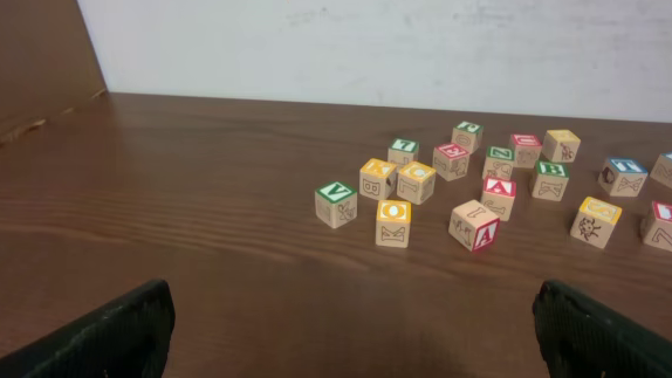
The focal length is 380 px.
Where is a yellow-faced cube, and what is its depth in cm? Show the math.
Pixel: (392, 210)
Edge pixels: (391, 246), (394, 201)
Size in pixels = √((394 − 391)² + (246 − 201)²) = 45 px
True size ≈ 4.0 cm
Distance from the camera = focal length × true size ÷ size in pixels = 380 × 4.0 ÷ 45 = 33.8 cm
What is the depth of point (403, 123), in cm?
56.3
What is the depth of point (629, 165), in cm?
40.4
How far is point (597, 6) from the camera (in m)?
0.503
